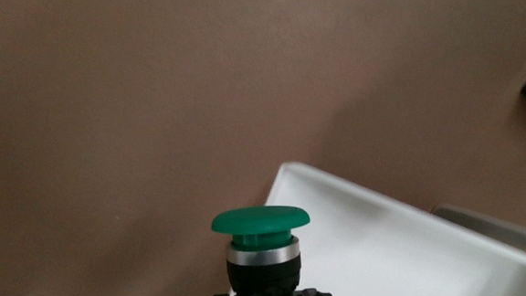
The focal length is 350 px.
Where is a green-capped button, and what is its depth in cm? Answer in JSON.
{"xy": [258, 227], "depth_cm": 13.0}
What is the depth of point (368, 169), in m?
0.332
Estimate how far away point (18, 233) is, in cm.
29.5
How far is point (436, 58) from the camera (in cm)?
32.5
